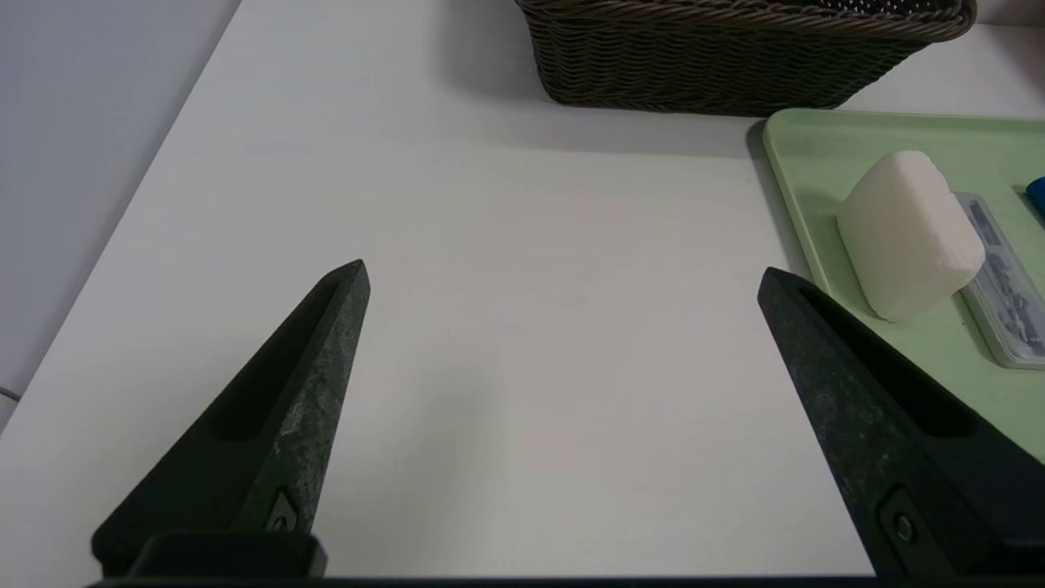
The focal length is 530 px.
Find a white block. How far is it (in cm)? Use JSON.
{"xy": [904, 227], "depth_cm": 28.5}
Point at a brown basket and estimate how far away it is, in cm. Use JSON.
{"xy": [749, 58], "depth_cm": 34.5}
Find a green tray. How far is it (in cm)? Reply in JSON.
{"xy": [825, 144], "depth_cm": 39.0}
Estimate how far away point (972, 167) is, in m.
0.386
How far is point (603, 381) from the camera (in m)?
0.280
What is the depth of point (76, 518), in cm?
23.0
